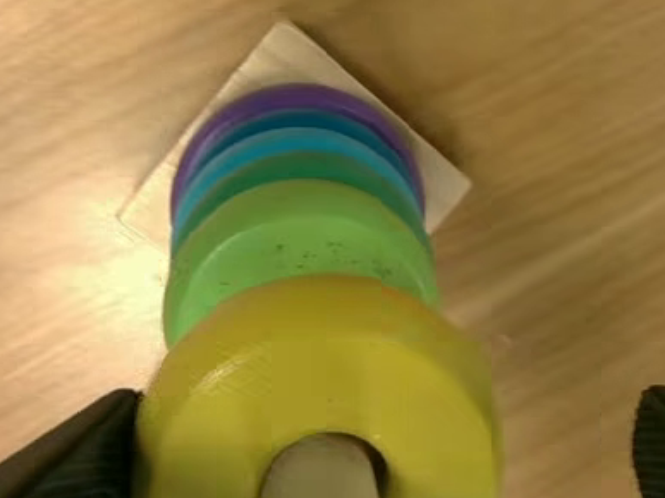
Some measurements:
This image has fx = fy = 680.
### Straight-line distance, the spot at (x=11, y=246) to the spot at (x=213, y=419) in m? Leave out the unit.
0.189

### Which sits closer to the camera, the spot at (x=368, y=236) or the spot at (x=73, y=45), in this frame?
spot at (x=368, y=236)

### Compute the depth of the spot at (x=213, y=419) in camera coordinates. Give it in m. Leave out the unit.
0.080

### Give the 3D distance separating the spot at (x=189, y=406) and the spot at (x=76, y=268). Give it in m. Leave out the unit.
0.182

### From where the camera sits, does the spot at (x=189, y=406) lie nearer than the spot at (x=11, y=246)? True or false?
true

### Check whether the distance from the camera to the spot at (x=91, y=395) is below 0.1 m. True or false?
false

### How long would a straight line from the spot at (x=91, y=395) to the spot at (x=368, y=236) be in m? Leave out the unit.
0.178

